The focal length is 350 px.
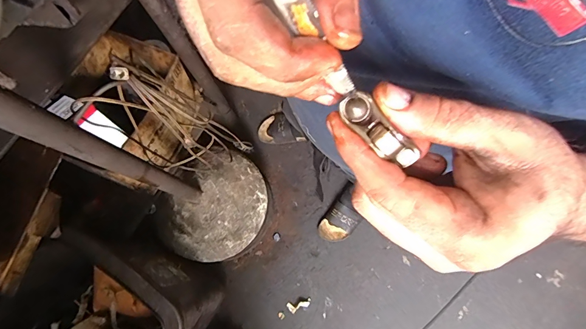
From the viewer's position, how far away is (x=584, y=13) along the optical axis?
6.06 inches

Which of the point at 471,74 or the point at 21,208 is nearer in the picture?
the point at 471,74

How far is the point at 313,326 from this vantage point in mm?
1253

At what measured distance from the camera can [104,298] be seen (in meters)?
0.905

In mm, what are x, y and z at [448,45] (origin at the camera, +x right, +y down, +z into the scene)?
(98, -75, 220)

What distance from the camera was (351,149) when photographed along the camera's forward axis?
0.511 feet

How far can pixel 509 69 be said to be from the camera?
208 millimetres

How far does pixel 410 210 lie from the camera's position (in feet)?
0.483

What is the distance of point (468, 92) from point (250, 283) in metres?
1.185

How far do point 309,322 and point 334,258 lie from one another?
0.245 m

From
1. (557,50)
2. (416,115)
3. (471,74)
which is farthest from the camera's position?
(471,74)

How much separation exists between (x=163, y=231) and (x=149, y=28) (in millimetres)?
767

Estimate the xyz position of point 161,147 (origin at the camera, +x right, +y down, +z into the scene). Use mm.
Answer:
(-388, -49, 1024)

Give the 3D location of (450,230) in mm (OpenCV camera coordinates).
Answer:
(64, 27, 142)

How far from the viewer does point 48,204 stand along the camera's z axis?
2.529 feet

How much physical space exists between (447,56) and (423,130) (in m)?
0.099

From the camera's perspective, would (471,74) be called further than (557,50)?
Yes

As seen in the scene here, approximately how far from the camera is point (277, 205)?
1.349m

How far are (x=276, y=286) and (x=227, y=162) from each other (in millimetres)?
500

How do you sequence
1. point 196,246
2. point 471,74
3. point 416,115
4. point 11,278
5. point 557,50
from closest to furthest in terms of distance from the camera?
1. point 416,115
2. point 557,50
3. point 471,74
4. point 11,278
5. point 196,246

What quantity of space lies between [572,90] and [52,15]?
443 millimetres

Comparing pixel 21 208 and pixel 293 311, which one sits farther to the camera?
pixel 293 311

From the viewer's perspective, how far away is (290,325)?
4.128ft
